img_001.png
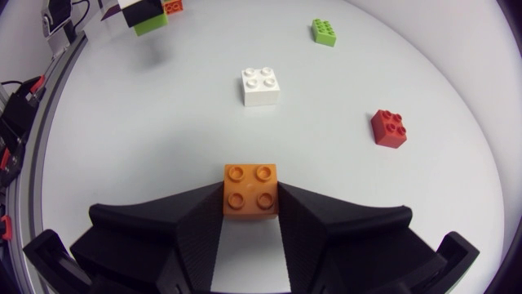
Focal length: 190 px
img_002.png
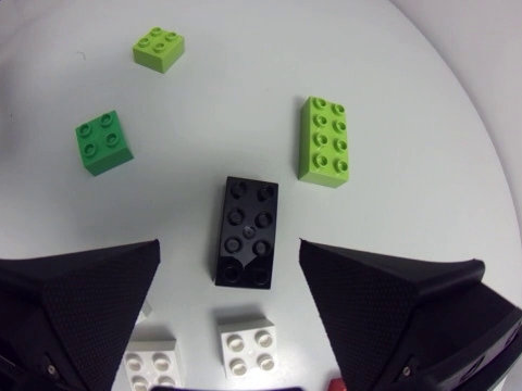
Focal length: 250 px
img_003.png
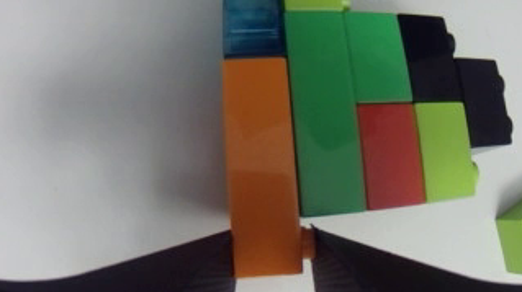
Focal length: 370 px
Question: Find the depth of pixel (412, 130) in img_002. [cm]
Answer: around 22.6 centimetres

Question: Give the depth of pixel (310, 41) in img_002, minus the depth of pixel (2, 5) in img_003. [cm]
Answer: 9.6 centimetres

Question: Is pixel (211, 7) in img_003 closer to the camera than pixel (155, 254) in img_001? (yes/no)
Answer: no

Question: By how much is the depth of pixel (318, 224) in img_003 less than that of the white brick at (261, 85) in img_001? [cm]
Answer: 2.2 centimetres

